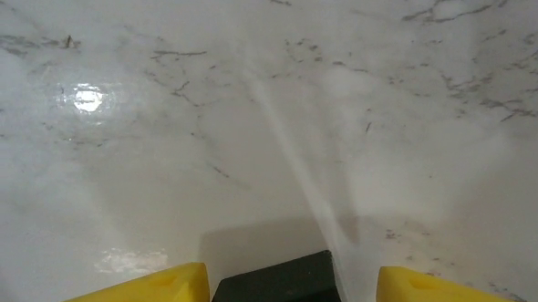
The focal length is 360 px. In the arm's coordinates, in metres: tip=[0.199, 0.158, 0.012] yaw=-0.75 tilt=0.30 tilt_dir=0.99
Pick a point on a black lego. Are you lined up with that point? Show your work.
Black lego: at (274, 301)
Where the gripper would land: (293, 283)
Offset right in the image ≈ -0.003 m
Offset up in the image ≈ 0.003 m
Image right, in the arm's axes = (cos(yaw), sin(yaw)) = (cos(-0.75), sin(-0.75)) = (0.732, -0.682)
Image up, in the arm's axes = (-sin(yaw), cos(yaw)) = (0.682, 0.732)
Move = offset right × image right + offset up × image up = -0.003 × (0.732, -0.682) + 0.003 × (0.682, 0.732) = (0.000, 0.004) m
Target = tip + move = (0.199, 0.158) + (0.000, 0.004) = (0.199, 0.162) m
Length of the move = √(0.000² + 0.004²) = 0.004 m
Lined up (within 0.02 m)? 0.004 < 0.02, so yes
